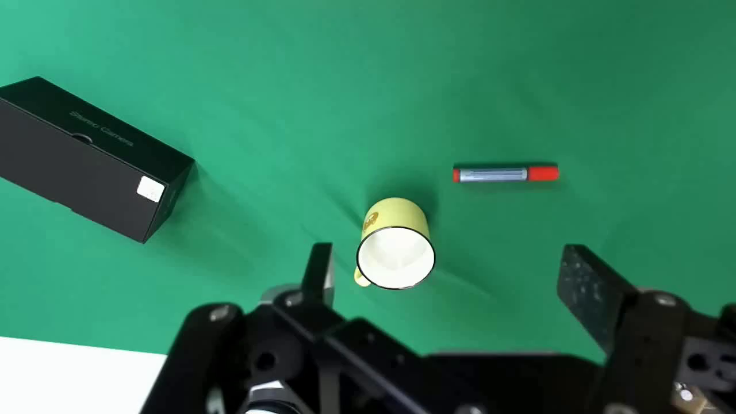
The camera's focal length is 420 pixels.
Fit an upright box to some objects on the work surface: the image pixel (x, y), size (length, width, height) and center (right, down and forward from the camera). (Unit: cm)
yellow enamel mug: [395, 250]; [9.6, 9.6, 8.8]; [3.8, 4.2, 54.8] cm

